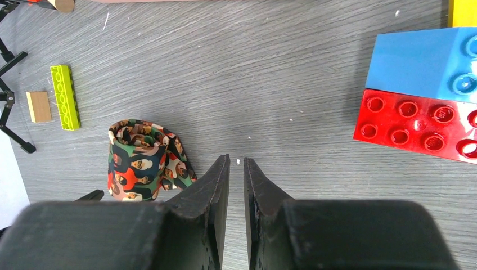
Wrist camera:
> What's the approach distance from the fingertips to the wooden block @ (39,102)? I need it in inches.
8.4 in
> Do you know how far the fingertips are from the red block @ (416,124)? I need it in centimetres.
10.5 cm
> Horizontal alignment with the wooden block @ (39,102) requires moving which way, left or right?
Left
